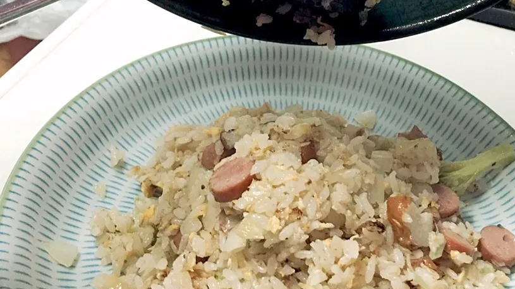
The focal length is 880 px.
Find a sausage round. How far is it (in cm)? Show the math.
Pixel: (399, 221)
Opposite edges: (395, 195), (405, 247)
Span in pixels = √((405 − 395)² + (247 − 195)²) = 53 px
Real span ≈ 2.2 cm
Distance from the camera = focal length × real span ÷ span in pixels = 880 × 2.2 ÷ 53 = 36.5 cm
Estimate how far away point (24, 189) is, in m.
0.36
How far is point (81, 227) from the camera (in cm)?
37.8
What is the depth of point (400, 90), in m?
0.43
